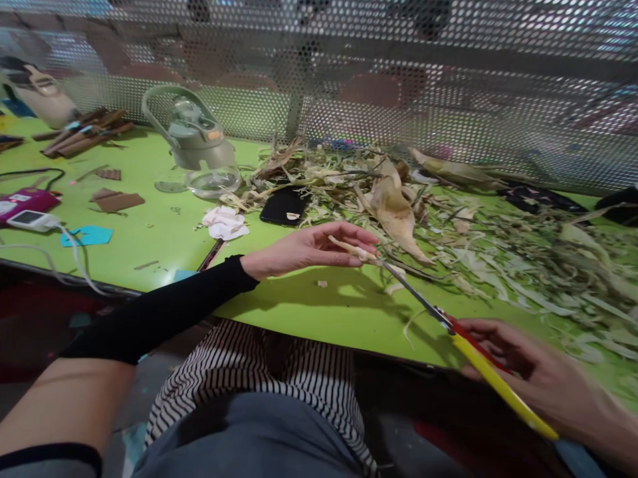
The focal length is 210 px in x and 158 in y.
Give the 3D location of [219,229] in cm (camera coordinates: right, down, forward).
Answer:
(-17.1, -2.3, 33.5)

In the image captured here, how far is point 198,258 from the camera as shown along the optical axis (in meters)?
0.30

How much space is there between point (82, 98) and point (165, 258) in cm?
82.0

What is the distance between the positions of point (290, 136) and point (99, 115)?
52.3 centimetres

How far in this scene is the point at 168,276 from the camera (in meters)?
0.27

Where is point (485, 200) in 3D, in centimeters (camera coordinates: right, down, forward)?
(37.8, -12.2, 59.5)

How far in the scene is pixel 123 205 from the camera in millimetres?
333

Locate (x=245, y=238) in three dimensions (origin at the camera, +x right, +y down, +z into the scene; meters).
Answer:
(-0.128, -0.002, 0.347)

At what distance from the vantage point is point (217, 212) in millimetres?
348

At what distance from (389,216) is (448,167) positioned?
28.3cm

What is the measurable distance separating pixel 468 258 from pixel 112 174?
758 mm

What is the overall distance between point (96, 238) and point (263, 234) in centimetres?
28.5

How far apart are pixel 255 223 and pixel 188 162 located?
175mm

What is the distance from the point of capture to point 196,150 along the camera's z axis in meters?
0.30

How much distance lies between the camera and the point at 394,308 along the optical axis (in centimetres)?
33.2

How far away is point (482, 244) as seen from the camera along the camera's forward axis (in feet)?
1.57

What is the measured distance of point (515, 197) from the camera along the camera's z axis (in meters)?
0.63

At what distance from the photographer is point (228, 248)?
32.7 centimetres
